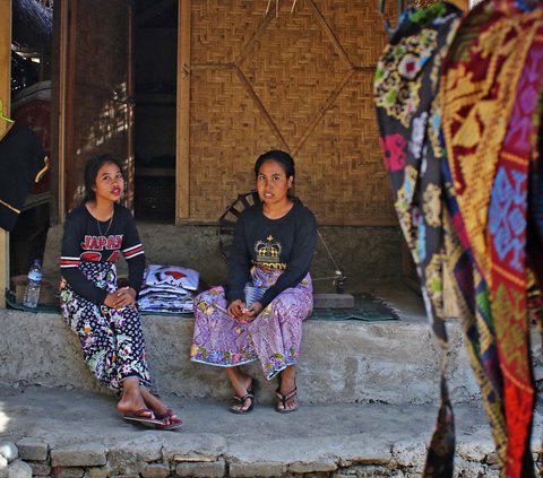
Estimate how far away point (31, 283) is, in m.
4.90
